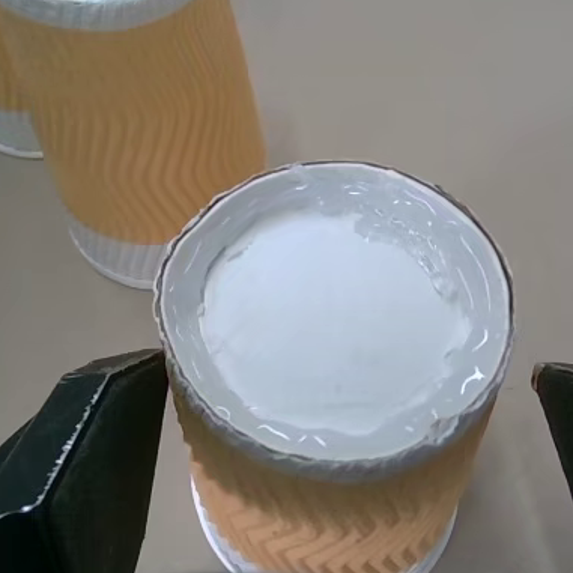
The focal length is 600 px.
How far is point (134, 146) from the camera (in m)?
0.157
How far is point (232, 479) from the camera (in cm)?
9.3
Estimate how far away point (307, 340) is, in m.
0.089
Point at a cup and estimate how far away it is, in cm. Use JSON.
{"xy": [131, 69], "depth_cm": 14.1}
